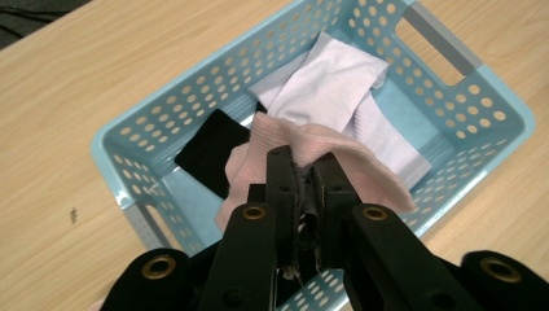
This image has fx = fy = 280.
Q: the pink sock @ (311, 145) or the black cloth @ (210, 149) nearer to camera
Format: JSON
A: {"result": "pink sock"}
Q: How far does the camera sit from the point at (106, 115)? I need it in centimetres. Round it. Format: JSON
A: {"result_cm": 31}
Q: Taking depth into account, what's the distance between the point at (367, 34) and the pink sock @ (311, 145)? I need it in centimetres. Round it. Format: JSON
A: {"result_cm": 25}
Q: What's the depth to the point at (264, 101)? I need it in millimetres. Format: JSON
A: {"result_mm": 294}
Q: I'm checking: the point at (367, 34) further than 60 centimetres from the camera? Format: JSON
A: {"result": false}
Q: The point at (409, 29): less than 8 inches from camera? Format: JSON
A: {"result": false}
